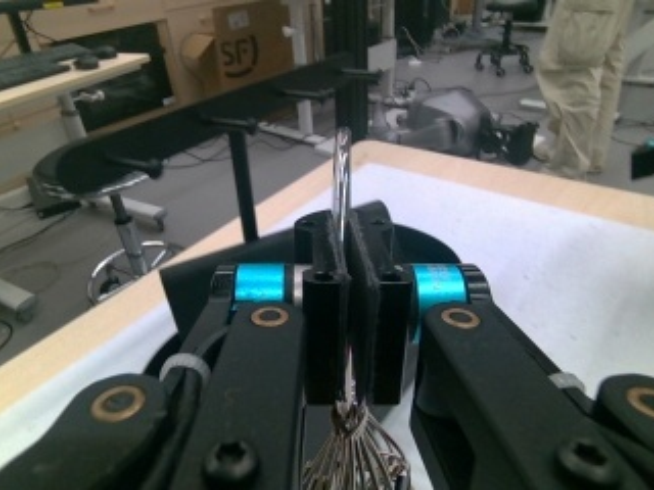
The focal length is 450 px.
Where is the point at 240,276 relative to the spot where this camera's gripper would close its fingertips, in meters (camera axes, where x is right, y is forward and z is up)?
(-0.020, -0.024, 0.001)

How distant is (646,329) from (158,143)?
0.375 metres

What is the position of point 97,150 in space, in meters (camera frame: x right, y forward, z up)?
(-0.114, 0.212, 0.047)

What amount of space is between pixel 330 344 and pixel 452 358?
0.026 metres

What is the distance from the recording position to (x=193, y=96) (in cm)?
266.7

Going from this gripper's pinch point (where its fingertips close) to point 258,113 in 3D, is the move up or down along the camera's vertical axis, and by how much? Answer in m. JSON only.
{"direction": "up", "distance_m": 0.094}

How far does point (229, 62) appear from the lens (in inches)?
93.43

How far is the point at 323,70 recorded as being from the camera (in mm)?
328

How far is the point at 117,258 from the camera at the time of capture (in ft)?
4.908

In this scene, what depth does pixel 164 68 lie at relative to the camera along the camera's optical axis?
2574mm

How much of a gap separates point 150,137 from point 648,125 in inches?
106.65

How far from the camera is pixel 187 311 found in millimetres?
308

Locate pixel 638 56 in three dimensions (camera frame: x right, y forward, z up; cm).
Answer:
(185.8, 275.0, 113.2)

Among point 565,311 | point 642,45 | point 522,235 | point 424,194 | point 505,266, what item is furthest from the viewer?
point 642,45

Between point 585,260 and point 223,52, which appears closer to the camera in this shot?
point 585,260

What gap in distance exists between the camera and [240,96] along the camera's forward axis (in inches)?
10.83

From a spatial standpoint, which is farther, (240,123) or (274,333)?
(240,123)

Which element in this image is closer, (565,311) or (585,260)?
(565,311)

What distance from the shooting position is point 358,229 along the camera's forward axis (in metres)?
0.103

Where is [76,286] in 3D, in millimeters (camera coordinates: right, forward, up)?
(-859, 1466, -144)

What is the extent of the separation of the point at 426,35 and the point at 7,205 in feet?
11.437

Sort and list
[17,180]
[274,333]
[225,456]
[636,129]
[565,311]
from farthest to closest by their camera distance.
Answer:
[636,129]
[17,180]
[565,311]
[274,333]
[225,456]

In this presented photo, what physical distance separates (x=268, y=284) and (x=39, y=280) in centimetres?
174.2

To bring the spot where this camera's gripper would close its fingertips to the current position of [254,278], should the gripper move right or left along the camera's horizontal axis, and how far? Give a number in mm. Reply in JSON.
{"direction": "left", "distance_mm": 17}

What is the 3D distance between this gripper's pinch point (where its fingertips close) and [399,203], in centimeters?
43.0

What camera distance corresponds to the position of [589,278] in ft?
1.327

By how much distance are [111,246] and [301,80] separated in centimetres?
158.4
